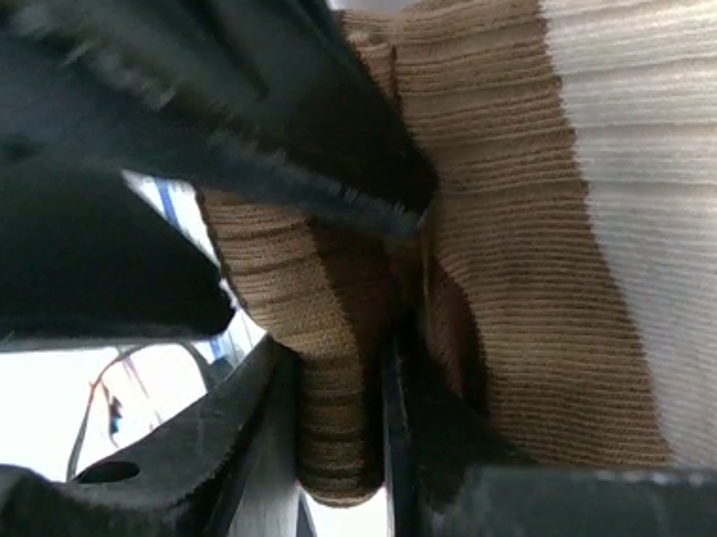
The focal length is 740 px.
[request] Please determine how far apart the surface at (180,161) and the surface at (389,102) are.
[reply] That's roughly 3.9 centimetres.
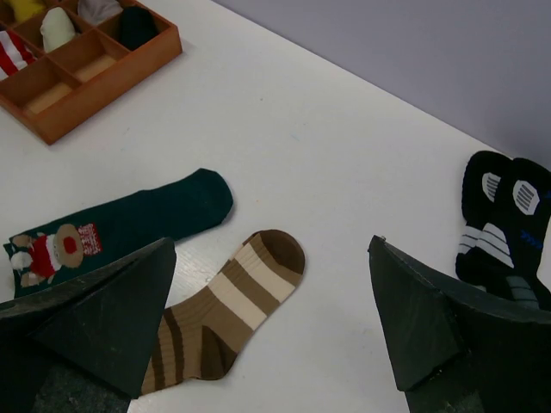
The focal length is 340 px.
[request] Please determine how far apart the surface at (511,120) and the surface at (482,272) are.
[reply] That's roughly 23.2 centimetres.
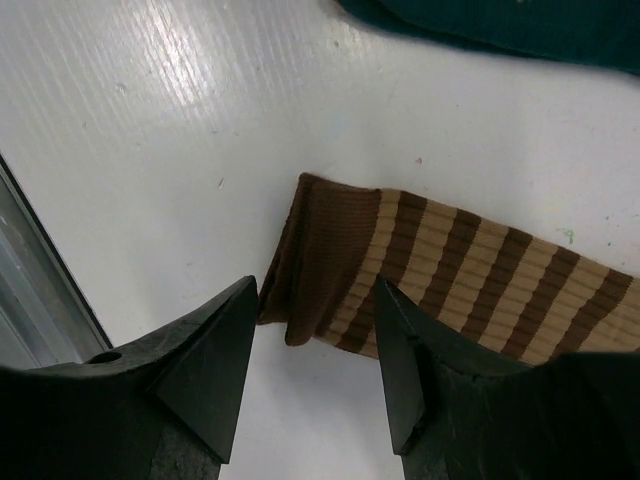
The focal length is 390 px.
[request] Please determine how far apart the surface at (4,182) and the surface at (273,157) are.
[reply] That's roughly 10.8 centimetres.
